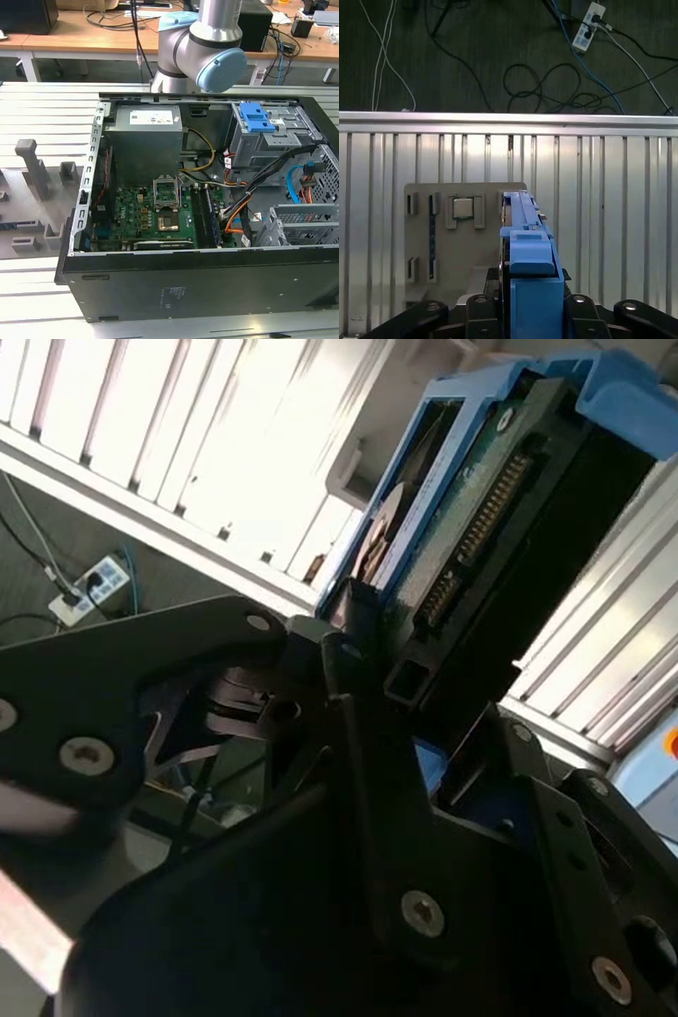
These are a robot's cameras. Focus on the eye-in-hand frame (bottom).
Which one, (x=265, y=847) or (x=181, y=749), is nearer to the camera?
(x=265, y=847)

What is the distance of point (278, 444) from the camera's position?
1.435ft

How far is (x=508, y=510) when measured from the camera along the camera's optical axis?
108 mm

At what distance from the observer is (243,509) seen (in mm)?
468

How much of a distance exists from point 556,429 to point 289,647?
65 mm

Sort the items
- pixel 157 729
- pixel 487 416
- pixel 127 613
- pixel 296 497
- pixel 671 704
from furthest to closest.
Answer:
pixel 127 613 > pixel 671 704 > pixel 296 497 > pixel 487 416 > pixel 157 729

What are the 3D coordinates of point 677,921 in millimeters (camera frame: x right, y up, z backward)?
(58, -42, -92)

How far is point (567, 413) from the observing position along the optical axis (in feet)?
0.329

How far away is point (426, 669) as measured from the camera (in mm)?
122

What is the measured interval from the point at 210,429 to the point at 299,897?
1.437 feet

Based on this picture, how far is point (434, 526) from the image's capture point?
13.9 centimetres

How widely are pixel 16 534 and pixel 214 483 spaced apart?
1.171 metres

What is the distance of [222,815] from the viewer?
1.813 m

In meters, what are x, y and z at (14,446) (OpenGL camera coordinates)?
(-0.260, 0.185, -0.459)

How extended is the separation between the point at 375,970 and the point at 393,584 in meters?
0.106

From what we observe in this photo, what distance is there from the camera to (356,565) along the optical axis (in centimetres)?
20.3

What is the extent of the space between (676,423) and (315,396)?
37.1 cm

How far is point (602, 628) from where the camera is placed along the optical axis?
1.637 feet

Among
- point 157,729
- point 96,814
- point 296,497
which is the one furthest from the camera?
point 296,497

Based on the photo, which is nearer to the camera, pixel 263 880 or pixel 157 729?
pixel 263 880

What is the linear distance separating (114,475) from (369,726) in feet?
1.461

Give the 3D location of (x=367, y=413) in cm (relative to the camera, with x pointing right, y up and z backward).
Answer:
(2.2, 19.6, -41.1)

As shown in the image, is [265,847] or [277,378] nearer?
[265,847]
